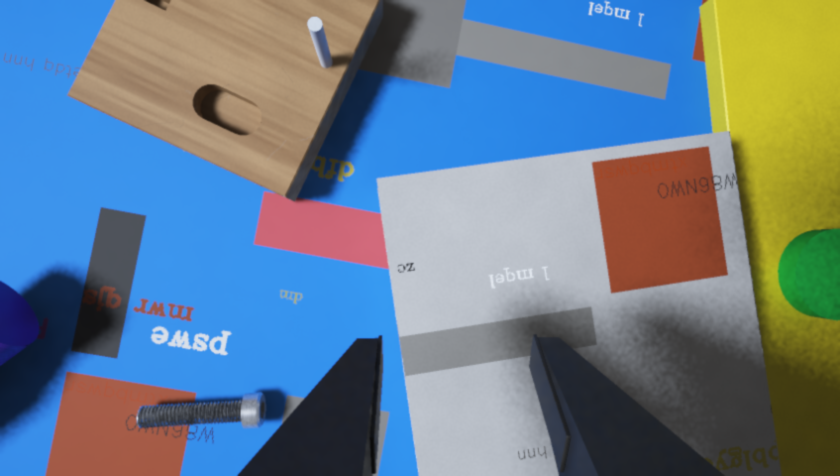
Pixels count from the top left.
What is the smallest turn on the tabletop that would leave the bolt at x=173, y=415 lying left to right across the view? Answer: 2°
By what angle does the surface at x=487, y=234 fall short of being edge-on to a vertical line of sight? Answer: 90°
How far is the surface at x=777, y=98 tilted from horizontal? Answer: 0°
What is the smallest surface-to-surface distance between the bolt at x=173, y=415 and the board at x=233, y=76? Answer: 3 inches
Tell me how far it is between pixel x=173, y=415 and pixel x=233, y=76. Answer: 5 inches
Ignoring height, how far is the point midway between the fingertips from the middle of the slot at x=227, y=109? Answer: 4 inches
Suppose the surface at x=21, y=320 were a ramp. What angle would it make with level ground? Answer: 90°
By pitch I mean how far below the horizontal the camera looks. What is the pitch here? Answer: 86°
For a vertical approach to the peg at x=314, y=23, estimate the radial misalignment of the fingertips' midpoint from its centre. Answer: 4 inches
